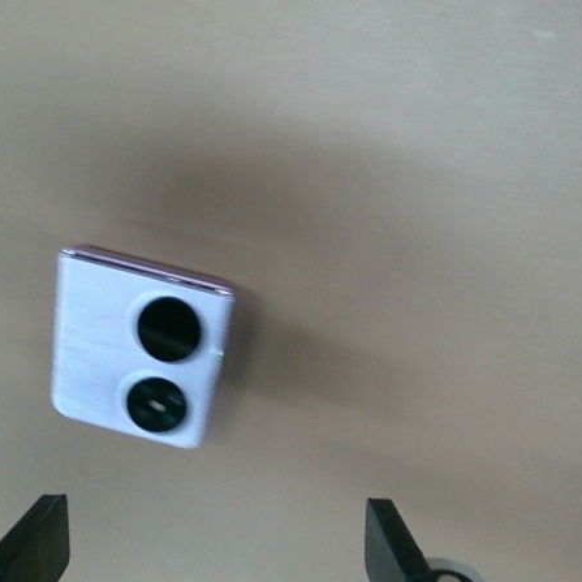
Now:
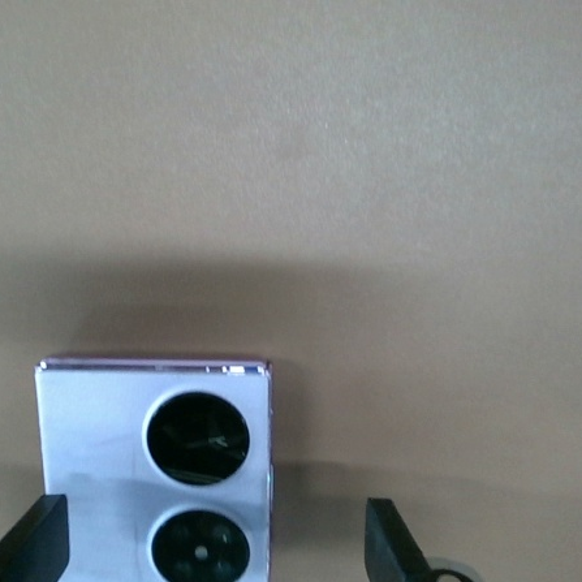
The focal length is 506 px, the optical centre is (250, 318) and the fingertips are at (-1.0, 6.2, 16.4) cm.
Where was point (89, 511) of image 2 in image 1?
[85, 360]
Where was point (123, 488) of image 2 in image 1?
[110, 351]
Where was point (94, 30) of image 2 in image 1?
out of view
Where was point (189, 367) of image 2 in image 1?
[173, 279]
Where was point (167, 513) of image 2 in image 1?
[138, 375]
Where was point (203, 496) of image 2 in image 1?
[166, 369]
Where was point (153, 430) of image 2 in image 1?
[140, 315]
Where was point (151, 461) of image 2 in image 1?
[133, 338]
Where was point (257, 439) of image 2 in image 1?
[211, 339]
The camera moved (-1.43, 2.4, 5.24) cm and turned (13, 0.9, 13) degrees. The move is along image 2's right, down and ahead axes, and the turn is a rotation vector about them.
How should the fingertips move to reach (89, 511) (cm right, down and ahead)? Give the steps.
Same point in image 1: (85, 360)
Lens distortion: small
With the camera's turn undone = (85, 360) rotated by (-13, -0.9, -13) degrees = (95, 520)
Shift in y = 520 - 511 = 9 px, too small to triangulate
Depth ~ 16.1 cm
Right of the camera = (x - centre x) * depth / focal length = (89 - 250) * 16.1 / 506 = -5.1 cm
Down from the camera = (y - centre y) * depth / focal length = (511 - 318) * 16.1 / 506 = 6.1 cm
Offset = (right, down, depth) - fingertips = (-5.1, 6.1, 16.1) - (-1.0, 6.2, 16.4) = (-4.1, -0.1, -0.3) cm
Between the fingers? maybe
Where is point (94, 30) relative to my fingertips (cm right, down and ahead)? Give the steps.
Same point in image 1: out of view, so can't triangulate
Depth ~ 14.6 cm
Right of the camera = (x - centre x) * depth / focal length = (94 - 250) * 14.6 / 506 = -4.5 cm
Down from the camera = (y - centre y) * depth / focal length = (30 - 318) * 14.6 / 506 = -8.3 cm
Offset = (right, down, depth) - fingertips = (-4.5, -8.3, 14.6) - (-1.0, 6.2, 16.4) = (-3.5, -14.5, -1.8) cm
Between the fingers? no
